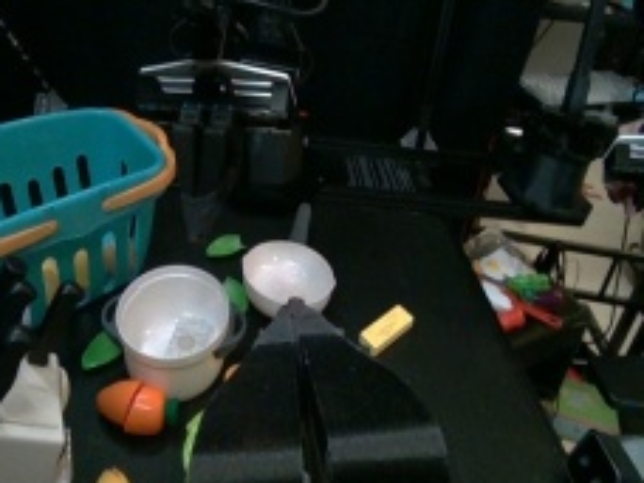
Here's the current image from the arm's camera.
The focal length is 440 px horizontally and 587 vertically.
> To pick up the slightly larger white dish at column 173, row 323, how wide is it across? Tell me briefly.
About 11.4 cm across.
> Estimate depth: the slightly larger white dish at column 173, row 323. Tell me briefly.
Roughly 48.1 cm from the viewpoint.
